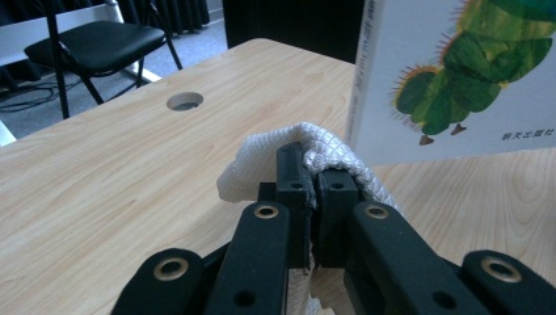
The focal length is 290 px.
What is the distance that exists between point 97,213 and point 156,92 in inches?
8.38

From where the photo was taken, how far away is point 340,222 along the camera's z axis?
0.080 meters

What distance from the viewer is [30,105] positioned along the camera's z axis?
1.490 metres

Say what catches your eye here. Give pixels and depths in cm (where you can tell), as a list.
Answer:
- white textured cloth (315, 148): 10.0 cm
- green caterpillar (472, 64)

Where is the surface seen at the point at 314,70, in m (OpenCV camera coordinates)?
(0.058, -0.140, 0.455)

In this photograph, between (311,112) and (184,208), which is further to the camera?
(311,112)

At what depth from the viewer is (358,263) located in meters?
0.072

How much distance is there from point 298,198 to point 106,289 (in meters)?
0.196

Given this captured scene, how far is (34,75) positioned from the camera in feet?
5.352

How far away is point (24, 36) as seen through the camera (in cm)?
135.8

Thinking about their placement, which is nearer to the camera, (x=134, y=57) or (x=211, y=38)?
(x=134, y=57)

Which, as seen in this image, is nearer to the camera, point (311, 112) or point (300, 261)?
point (300, 261)

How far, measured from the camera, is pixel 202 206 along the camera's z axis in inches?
10.10

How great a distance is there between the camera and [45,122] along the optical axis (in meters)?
1.386

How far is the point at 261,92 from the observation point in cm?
40.6

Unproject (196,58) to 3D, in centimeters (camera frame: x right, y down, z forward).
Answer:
(-54.6, -66.3, 189.3)

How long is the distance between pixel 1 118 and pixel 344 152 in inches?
75.97
